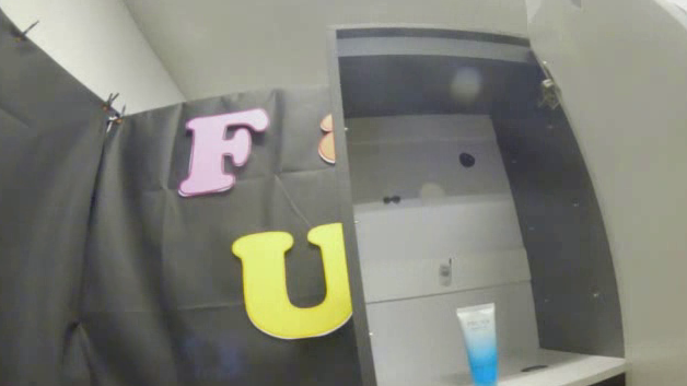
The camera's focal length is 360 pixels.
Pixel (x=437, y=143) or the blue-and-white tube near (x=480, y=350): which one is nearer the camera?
Should be the blue-and-white tube near (x=480, y=350).
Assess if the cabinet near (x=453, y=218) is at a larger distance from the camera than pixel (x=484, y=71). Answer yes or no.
Yes.
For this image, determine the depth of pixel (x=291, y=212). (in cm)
Estimated at 105 centimetres.
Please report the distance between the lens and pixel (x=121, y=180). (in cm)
About 105 centimetres from the camera.
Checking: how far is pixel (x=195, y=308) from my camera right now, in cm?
I'd estimate 89 centimetres.
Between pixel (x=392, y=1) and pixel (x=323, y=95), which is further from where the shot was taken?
The more distant is pixel (x=392, y=1).
